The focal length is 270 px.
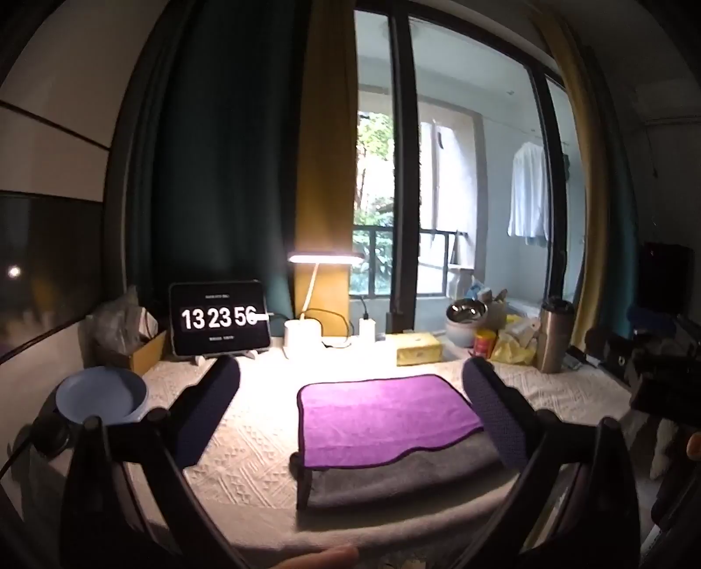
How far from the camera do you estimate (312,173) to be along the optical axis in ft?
1.959

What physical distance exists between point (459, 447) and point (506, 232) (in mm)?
2561

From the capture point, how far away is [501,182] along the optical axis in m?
2.195

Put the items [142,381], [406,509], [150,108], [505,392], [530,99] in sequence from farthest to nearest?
[530,99], [150,108], [142,381], [406,509], [505,392]

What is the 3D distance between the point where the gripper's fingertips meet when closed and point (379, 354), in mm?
554

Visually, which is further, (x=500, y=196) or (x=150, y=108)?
(x=500, y=196)

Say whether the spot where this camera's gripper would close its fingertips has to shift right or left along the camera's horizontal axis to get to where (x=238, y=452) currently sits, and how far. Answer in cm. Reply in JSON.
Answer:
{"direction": "left", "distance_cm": 15.0}

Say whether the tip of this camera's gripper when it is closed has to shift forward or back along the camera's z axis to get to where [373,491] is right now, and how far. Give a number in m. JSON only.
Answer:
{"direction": "forward", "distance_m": 0.099}

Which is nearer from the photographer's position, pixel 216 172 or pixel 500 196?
pixel 216 172

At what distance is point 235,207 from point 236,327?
0.969 ft

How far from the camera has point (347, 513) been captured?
208 mm

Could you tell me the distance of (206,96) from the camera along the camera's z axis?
502mm

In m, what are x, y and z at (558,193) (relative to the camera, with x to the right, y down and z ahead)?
(1.012, -0.432, 0.942)

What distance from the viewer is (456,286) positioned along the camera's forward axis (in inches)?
95.68

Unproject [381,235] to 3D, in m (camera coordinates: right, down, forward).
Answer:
(0.303, -0.434, 2.425)

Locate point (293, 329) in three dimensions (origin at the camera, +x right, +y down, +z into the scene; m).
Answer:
(-0.134, 0.114, 0.641)

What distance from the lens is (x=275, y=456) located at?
29.8cm

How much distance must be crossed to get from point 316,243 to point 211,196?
0.297m

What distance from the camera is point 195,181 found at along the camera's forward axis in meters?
0.565

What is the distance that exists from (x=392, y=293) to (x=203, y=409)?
2.789 feet

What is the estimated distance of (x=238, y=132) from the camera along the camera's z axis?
1.814 feet

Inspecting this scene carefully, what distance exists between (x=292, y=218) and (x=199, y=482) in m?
0.575

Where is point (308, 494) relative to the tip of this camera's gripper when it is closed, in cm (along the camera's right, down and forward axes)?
(-4.3, 19.4, 9.0)

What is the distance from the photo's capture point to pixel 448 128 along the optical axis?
226.0cm

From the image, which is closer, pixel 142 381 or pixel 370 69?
pixel 142 381

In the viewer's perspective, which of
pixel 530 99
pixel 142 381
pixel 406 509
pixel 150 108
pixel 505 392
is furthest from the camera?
pixel 530 99

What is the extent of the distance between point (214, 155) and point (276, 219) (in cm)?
23.9
